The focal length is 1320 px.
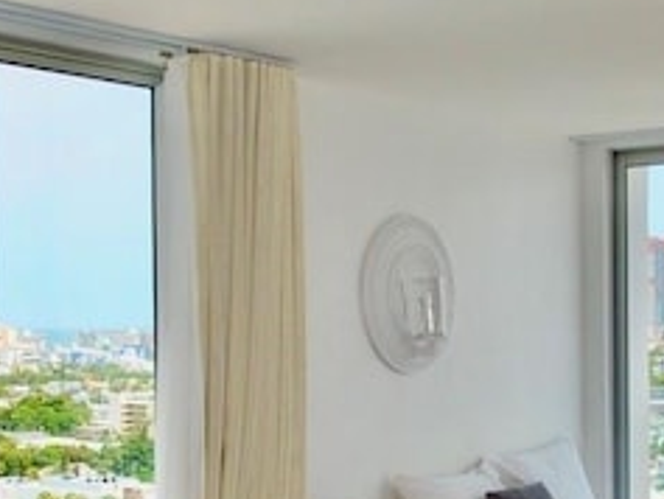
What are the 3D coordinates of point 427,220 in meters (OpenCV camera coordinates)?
(0.42, -0.13, 5.95)

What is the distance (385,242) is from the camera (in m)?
5.63

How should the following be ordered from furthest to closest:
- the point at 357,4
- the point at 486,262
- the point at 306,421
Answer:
the point at 486,262
the point at 306,421
the point at 357,4

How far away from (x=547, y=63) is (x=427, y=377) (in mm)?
1578

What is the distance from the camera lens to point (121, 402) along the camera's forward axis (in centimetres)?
455

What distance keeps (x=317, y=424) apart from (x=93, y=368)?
110 centimetres

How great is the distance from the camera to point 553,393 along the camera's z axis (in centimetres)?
690

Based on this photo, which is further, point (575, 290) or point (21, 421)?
point (575, 290)

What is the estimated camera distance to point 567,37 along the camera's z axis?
4559mm

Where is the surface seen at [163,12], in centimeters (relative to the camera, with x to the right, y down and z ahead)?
(-52, -72, 415)

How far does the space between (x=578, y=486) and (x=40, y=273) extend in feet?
10.6

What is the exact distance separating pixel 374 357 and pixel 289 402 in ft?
2.65

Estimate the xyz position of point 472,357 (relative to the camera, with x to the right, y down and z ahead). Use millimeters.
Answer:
(660, 512, 6224)

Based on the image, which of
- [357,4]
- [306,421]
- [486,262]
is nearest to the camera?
[357,4]

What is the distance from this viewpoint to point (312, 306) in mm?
5232

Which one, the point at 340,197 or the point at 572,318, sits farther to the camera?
the point at 572,318

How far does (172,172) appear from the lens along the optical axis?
4.56 m

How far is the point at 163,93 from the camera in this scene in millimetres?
4598

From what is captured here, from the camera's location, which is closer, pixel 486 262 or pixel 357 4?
pixel 357 4

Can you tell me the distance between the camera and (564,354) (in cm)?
705

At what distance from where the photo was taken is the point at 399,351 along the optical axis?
18.6ft

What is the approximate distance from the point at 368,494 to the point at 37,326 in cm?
179

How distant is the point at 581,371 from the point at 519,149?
134cm
